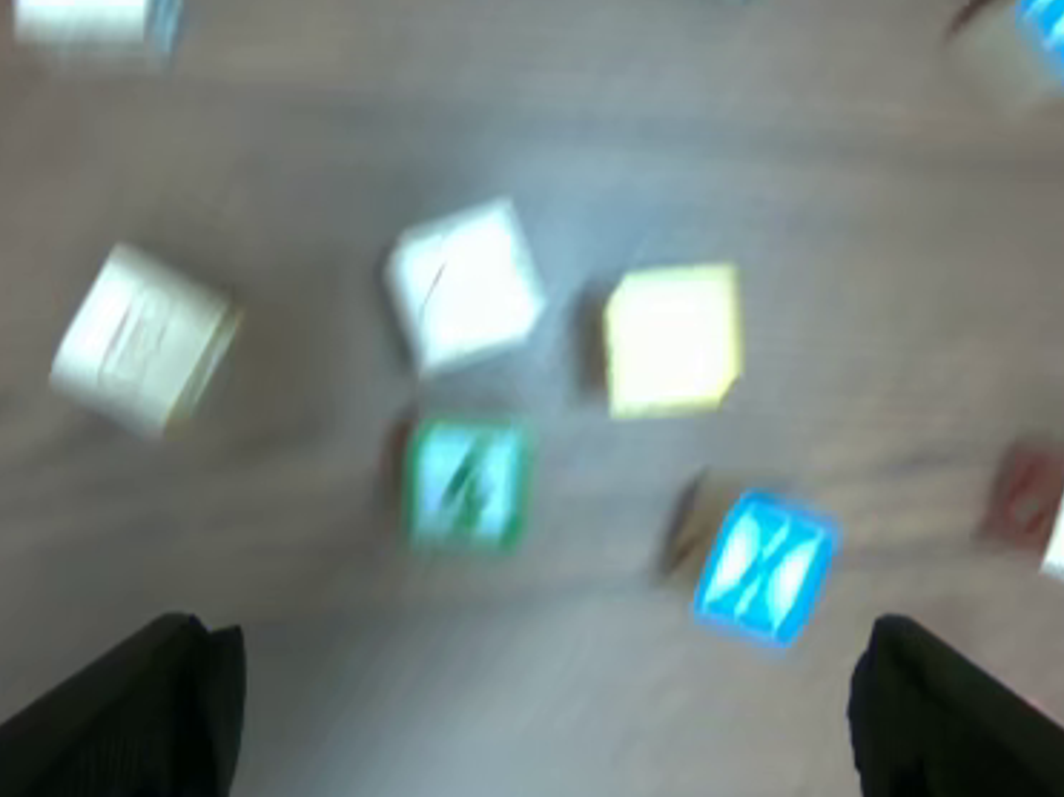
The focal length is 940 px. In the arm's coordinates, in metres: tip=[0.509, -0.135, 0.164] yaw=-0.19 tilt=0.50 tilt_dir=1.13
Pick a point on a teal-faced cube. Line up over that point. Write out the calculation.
Teal-faced cube: at (468, 454)
Where the gripper would land: (432, 488)
Gap right in the image ~ 0.008 m
Gap up in the image ~ 0.009 m
Image right, in the arm's axes = (cos(yaw), sin(yaw)) = (cos(-0.19), sin(-0.19)) = (0.982, -0.189)
Image up, in the arm's axes = (-sin(yaw), cos(yaw)) = (0.189, 0.982)
Move = gap right * image right + gap up * image up = 0.008 * (0.982, -0.189) + 0.009 * (0.189, 0.982) = (0.010, 0.007) m
New position = tip + move = (0.509, -0.135) + (0.010, 0.007) = (0.519, -0.128) m
Length of the move = sqrt(0.010**2 + 0.007**2) = 0.012 m
Lined up already (within 0.02 m)? 0.012 < 0.02, so yes
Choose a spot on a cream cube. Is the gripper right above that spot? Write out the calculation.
Cream cube: at (150, 333)
Where the gripper would land: (432, 488)
Gap right in the image ~ -0.068 m
Gap up in the image ~ 0.038 m
Image right, in the arm's axes = (cos(yaw), sin(yaw)) = (cos(-0.19), sin(-0.19)) = (0.982, -0.189)
Image up, in the arm's axes = (-sin(yaw), cos(yaw)) = (0.189, 0.982)
Move = gap right * image right + gap up * image up = -0.068 * (0.982, -0.189) + 0.038 * (0.189, 0.982) = (-0.060, 0.050) m
New position = tip + move = (0.509, -0.135) + (-0.060, 0.050) = (0.449, -0.085) m
Length of the move = sqrt((-0.060)**2 + 0.050**2) = 0.078 m
Lined up (within 0.02 m)? 0.078 >= 0.02, so no
